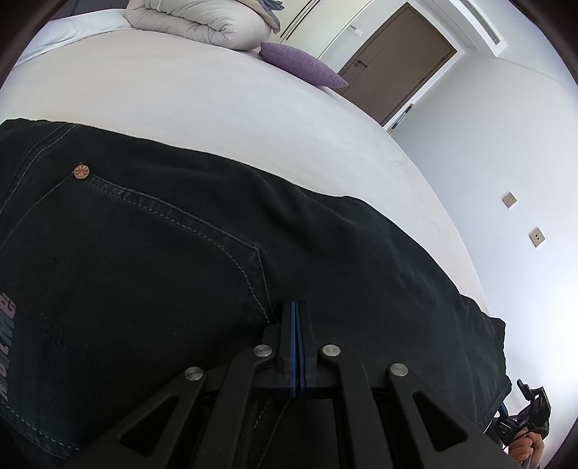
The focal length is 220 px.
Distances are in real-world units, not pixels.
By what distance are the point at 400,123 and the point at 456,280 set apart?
2783 millimetres

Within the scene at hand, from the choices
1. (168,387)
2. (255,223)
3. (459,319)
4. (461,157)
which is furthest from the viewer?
(461,157)

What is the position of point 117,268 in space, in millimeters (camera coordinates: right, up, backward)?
(-78, -8, -78)

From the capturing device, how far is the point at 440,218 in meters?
0.488

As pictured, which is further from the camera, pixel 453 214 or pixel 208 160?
pixel 453 214

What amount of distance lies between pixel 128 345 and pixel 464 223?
1.684m

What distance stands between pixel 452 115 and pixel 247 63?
7.019 ft

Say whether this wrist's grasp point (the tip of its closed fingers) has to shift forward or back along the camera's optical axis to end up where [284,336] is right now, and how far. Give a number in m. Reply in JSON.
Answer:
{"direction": "back", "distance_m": 0.046}

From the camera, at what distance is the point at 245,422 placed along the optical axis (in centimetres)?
4.3

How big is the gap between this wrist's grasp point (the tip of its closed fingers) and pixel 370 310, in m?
0.058

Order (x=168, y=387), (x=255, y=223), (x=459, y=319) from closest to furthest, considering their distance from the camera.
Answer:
(x=168, y=387) < (x=255, y=223) < (x=459, y=319)

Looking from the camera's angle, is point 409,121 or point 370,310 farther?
point 409,121

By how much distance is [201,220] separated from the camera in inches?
4.43

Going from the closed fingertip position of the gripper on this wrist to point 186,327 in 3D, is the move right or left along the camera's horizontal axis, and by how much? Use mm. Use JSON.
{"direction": "left", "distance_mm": 45}

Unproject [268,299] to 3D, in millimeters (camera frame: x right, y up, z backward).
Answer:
(-11, -26, -113)

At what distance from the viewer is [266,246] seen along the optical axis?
12.7cm

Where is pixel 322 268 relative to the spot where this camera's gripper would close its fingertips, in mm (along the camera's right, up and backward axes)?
(21, 23, -9)

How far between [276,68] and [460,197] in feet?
4.816

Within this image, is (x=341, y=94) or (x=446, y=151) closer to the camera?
(x=446, y=151)

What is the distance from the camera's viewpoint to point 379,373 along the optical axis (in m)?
0.066

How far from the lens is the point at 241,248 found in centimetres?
11.7

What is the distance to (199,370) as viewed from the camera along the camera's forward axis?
0.064 meters

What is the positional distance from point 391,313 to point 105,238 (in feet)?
0.615

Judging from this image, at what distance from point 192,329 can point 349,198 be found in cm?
17.8

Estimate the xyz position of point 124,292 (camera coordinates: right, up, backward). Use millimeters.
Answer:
(-72, -19, -76)

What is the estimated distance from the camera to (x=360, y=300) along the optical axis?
0.142m

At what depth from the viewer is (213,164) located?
5.40 inches
